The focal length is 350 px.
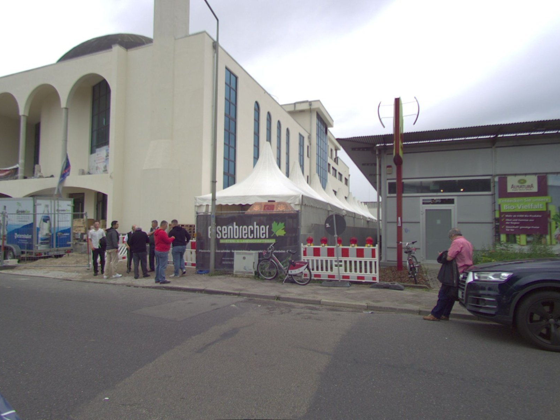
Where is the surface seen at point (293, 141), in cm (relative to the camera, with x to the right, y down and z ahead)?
(123, -642, 3371)

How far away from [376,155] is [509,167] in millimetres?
4623

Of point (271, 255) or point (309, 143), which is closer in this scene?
point (271, 255)

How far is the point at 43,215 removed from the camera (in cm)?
1179

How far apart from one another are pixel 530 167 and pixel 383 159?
16.1 feet

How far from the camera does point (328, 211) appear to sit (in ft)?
61.7

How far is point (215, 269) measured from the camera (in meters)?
11.0

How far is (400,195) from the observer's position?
39.9 feet

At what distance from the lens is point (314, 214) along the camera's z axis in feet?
52.2

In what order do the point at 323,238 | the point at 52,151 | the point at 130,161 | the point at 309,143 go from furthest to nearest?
the point at 309,143, the point at 52,151, the point at 130,161, the point at 323,238

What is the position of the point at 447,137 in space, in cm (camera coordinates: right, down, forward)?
(625, -266, 1355)

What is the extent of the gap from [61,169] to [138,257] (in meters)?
14.8

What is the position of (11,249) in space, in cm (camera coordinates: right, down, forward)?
(-1071, 154, 1326)

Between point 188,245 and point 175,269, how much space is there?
33.7 inches

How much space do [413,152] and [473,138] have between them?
206 centimetres

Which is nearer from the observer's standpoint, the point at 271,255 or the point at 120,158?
the point at 271,255

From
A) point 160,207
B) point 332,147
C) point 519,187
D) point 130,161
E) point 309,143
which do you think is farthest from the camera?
point 332,147

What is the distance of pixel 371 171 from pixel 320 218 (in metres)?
5.58

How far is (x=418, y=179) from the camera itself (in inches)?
557

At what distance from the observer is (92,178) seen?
20.3 meters

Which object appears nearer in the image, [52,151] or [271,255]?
[271,255]

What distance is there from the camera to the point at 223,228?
11056 mm

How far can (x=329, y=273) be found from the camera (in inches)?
487
